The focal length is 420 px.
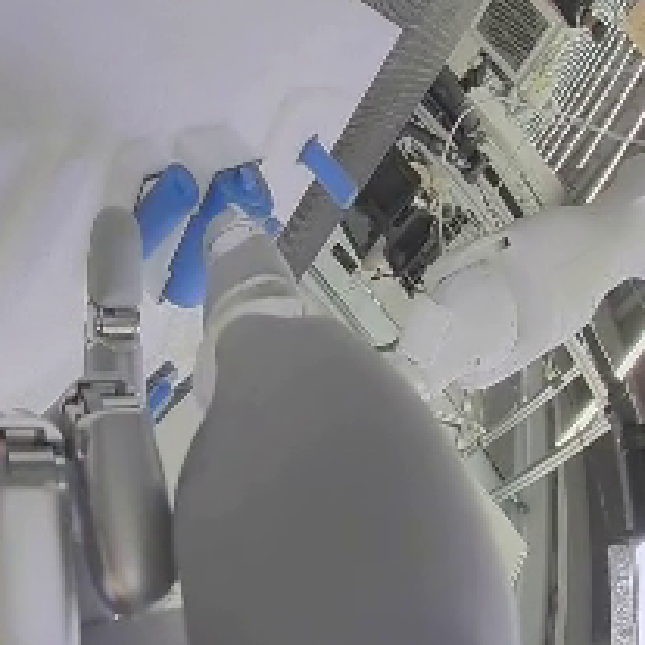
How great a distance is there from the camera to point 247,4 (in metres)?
0.14

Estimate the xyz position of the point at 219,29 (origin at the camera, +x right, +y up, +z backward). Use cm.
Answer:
(-3.1, 8.4, -13.4)

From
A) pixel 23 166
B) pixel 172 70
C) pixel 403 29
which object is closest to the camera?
pixel 23 166

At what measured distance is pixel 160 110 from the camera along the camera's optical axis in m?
0.13

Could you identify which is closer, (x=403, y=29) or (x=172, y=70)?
(x=172, y=70)

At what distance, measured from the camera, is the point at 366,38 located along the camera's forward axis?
270 mm

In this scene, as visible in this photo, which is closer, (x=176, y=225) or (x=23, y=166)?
(x=23, y=166)

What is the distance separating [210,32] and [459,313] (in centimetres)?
35.1

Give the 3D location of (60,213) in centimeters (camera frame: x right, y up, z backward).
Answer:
(-8.3, 3.1, -11.7)

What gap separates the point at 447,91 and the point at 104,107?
786mm

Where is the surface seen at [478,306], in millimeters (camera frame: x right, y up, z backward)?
(158, 14, -425)

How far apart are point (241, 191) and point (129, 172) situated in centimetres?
4.6

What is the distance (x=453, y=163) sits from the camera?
0.85 m

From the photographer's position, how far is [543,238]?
43.5 centimetres

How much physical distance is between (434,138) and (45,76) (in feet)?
2.79

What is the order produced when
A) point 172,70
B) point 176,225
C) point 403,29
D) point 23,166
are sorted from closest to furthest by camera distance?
point 23,166 < point 172,70 < point 176,225 < point 403,29

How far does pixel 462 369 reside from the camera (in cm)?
42.4

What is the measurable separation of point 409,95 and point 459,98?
28.6 centimetres

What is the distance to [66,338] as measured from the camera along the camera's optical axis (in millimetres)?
168

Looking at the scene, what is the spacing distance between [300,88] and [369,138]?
297 mm

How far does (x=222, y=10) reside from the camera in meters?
0.13

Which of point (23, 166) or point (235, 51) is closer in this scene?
point (23, 166)

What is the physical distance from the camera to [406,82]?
47.6 cm
